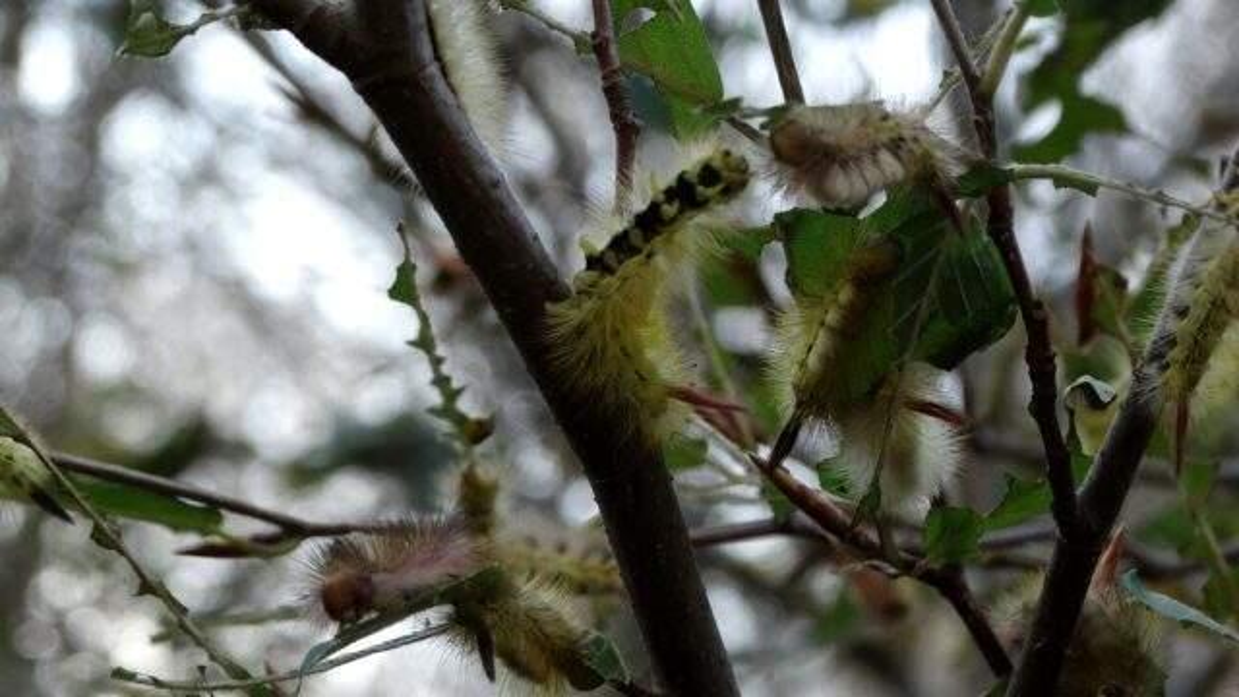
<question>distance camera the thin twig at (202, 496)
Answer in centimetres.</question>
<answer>about 36.8cm</answer>
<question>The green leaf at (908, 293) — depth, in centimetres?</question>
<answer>about 29.0cm</answer>
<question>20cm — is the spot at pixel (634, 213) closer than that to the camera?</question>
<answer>no</answer>
